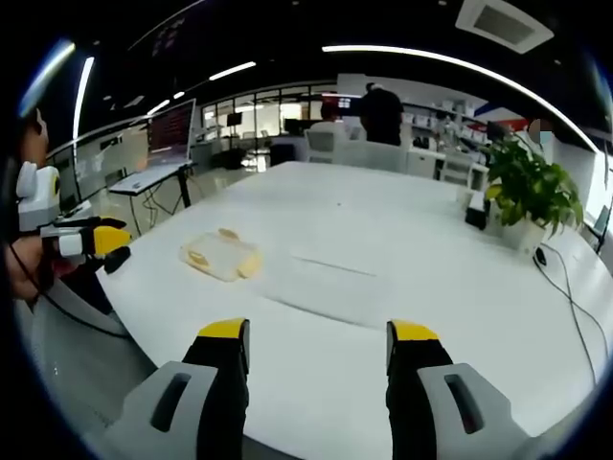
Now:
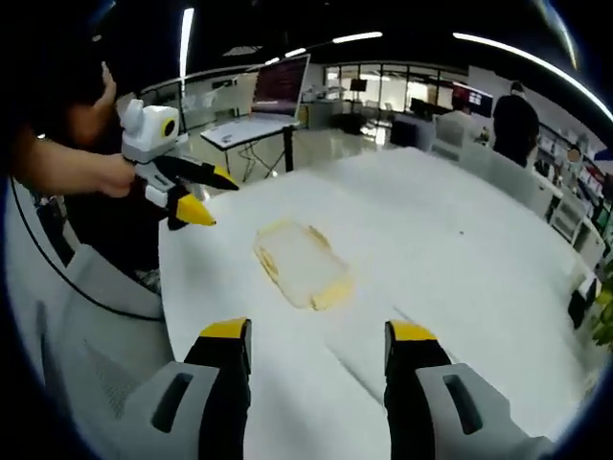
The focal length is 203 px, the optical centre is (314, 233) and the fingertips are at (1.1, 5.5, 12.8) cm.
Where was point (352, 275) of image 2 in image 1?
[262, 250]
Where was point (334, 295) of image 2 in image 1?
[253, 265]
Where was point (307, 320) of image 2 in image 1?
[241, 286]
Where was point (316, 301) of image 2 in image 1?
[242, 271]
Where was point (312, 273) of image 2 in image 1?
[232, 258]
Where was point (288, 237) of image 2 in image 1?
[208, 242]
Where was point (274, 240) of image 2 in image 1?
[199, 246]
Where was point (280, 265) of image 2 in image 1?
[206, 262]
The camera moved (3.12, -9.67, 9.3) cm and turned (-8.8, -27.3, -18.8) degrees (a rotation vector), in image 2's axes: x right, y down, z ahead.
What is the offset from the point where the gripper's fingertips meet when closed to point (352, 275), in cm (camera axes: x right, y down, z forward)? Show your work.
Match in image 1: (262, 250)
Lens distortion: small
With the camera's turn undone = (262, 250) rotated by (8.8, 27.3, 18.8) degrees = (362, 217)
Disparity in y = 217 - 275 = -58 px
Pixels from centre = 217 - 233 = -16 px
Depth = (focal length · move down - pixels from centre · move ahead) / disparity = (203 · (-9.67) - (-16) · 9.3) / (-58) = (-1963.01 - (-148.8)) / (-58) = -1814.21 / (-58) = 31.3 cm
Right of the camera ≈ 6.1 cm
Down from the camera ≈ 6.7 cm
From the fingertips = (right, down, depth) - fingertips = (6.1, 6.7, 31.3) - (1.1, 5.5, 12.8) = (5.0, 1.2, 18.5) cm
Between the fingers? no
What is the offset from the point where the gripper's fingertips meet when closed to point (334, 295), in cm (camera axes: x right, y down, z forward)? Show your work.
Match in image 1: (253, 265)
Lens distortion: small
With the camera's turn undone = (253, 265) rotated by (8.8, 27.3, 18.8) degrees = (349, 228)
Disparity in y = 228 - 295 = -67 px
Pixels from centre = 228 - 233 = -5 px
Depth = (focal length · move down - pixels from centre · move ahead) / disparity = (203 · (-9.67) - (-5) · 9.3) / (-67) = (-1963.01 - (-46.5)) / (-67) = -1916.51 / (-67) = 28.6 cm
Right of the camera ≈ 2.9 cm
Down from the camera ≈ 9.1 cm
From the fingertips = (right, down, depth) - fingertips = (2.9, 9.1, 28.6) - (1.1, 5.5, 12.8) = (1.8, 3.6, 15.8) cm
Between the fingers? no
